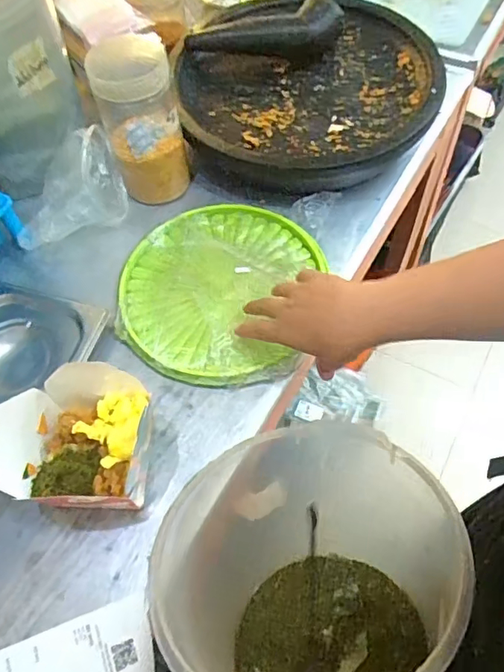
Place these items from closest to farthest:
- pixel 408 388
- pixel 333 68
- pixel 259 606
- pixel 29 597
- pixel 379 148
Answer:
pixel 29 597
pixel 259 606
pixel 379 148
pixel 333 68
pixel 408 388

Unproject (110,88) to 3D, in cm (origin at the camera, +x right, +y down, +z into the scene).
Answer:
(-15.1, -26.4, 57.0)

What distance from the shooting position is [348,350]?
1.529 ft

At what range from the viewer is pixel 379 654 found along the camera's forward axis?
1.724 feet

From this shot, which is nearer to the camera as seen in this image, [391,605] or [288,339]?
[288,339]

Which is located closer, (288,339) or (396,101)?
(288,339)

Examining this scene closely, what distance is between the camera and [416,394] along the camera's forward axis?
119.8cm

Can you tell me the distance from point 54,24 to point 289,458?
577 millimetres

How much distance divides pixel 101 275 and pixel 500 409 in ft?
3.00

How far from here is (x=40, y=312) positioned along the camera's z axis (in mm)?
613

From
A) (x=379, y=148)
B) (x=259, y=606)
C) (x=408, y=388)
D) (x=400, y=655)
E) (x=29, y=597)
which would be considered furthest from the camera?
(x=408, y=388)

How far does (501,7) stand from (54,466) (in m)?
1.00

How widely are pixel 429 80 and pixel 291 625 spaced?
2.264 ft

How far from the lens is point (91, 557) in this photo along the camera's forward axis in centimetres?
47.9

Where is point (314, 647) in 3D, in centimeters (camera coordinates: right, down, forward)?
(6.8, 33.9, 54.9)

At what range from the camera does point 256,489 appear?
0.54 m

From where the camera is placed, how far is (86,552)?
18.95 inches

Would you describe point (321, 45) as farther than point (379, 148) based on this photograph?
Yes

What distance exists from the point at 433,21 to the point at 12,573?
0.98m

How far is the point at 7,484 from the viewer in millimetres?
449

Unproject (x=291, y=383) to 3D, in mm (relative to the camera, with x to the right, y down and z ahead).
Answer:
(43, 53, 567)

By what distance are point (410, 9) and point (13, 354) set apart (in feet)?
2.67

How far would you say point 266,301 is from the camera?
547 millimetres
